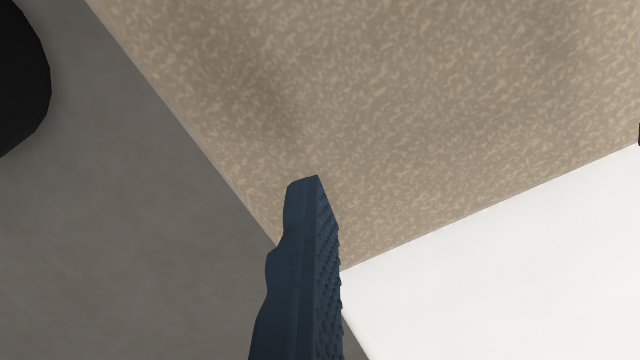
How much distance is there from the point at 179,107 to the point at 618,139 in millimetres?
188

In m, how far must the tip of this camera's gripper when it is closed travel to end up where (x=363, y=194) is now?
0.049

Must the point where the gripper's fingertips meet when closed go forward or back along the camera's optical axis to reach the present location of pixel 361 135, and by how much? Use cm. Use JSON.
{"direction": "forward", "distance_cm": 3.1}

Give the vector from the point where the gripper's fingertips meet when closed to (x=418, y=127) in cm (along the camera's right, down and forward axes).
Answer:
(3.8, -2.8, 3.1)

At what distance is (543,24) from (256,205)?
0.445 feet

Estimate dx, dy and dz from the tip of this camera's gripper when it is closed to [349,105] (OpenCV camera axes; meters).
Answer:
(0.008, -0.036, 0.024)

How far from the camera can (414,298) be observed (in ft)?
0.791

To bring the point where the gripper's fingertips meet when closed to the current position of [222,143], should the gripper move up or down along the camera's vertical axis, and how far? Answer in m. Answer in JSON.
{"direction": "up", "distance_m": 0.021}

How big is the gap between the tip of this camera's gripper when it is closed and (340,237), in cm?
6.3

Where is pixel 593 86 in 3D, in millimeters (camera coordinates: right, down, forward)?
(111, -38, 164)

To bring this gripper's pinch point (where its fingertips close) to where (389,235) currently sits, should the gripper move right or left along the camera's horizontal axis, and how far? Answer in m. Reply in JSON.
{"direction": "right", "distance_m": 0.031}

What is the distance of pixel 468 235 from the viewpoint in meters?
0.219

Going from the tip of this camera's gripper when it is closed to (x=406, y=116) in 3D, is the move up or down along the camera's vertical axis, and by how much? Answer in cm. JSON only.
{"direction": "up", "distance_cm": 3.2}

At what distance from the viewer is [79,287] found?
133.7 cm

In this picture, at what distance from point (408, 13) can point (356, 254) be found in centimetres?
11.3

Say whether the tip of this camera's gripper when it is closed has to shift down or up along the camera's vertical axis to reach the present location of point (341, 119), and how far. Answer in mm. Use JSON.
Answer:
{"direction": "up", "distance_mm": 31}

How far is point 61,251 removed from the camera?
1.255m

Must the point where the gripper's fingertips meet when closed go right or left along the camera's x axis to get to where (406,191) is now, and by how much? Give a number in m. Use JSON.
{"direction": "right", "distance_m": 0.036}

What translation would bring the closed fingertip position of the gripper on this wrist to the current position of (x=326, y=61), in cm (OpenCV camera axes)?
(-0.1, -5.1, 1.4)

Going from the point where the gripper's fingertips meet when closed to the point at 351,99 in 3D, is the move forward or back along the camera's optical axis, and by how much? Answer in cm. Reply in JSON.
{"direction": "forward", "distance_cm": 2.3}
